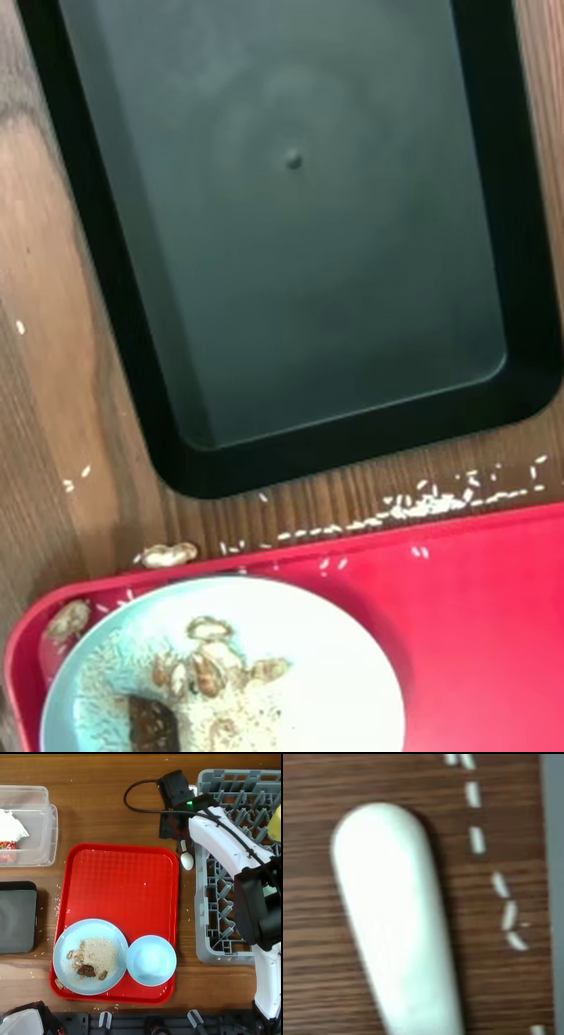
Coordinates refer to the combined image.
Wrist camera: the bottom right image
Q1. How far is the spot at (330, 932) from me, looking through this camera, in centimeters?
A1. Approx. 13.6 cm

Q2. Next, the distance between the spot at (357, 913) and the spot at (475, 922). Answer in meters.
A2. Approx. 0.029 m

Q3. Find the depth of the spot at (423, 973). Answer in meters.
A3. Approx. 0.134 m

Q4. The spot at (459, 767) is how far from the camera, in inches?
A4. Approx. 5.4 in

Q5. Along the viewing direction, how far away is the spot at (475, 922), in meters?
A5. Approx. 0.138 m

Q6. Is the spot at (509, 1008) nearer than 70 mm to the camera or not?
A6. No

